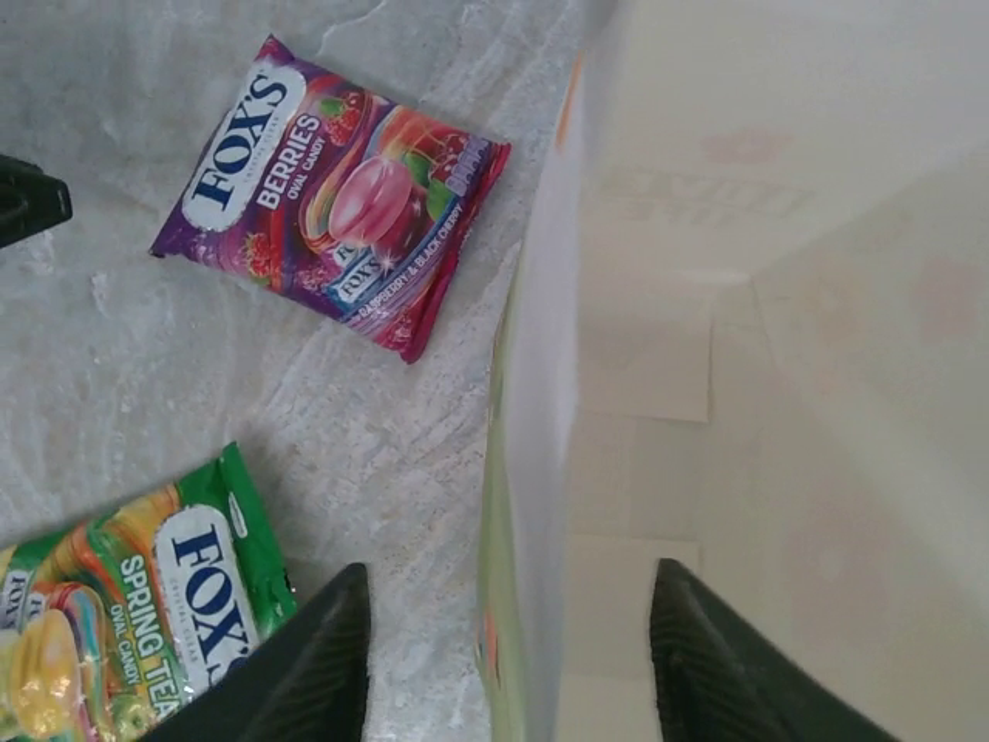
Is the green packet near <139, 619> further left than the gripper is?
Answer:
Yes
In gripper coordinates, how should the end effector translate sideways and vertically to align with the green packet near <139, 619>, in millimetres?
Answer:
167 millimetres left / 146 millimetres down
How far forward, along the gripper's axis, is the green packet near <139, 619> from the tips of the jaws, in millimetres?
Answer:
122 millimetres
